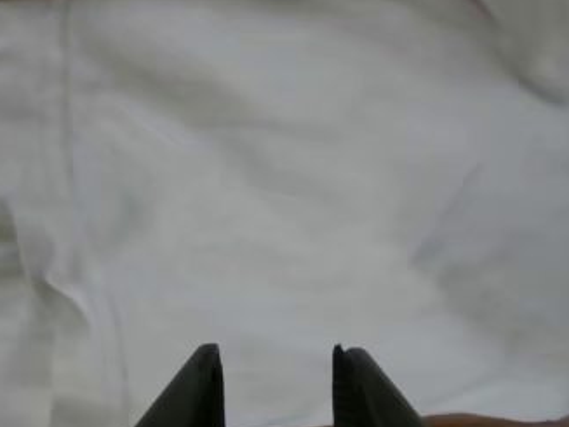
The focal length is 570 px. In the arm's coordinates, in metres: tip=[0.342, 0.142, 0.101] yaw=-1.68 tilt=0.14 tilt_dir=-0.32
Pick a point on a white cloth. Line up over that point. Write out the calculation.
White cloth: pixel (169, 122)
Spot straight below the gripper: (282, 171)
Offset right in the picture ≈ -0.036 m
Offset up in the picture ≈ 0.020 m
Picture right, in the arm's axes = (cos(yaw), sin(yaw)) = (cos(-1.68), sin(-1.68)) = (-0.109, -0.994)
Picture up, in the arm's axes = (-sin(yaw), cos(yaw)) = (0.994, -0.109)
Move = offset right · picture right + offset up · picture up = -0.036 · (-0.109, -0.994) + 0.020 · (0.994, -0.109) = (0.024, 0.034) m
Goal = tip + move = (0.342, 0.142) + (0.024, 0.034) = (0.366, 0.176) m
Distance to move = √(0.024² + 0.034²) = 0.042 m
Already lined up (within 0.02 m)? 0.042 ≥ 0.02, so no
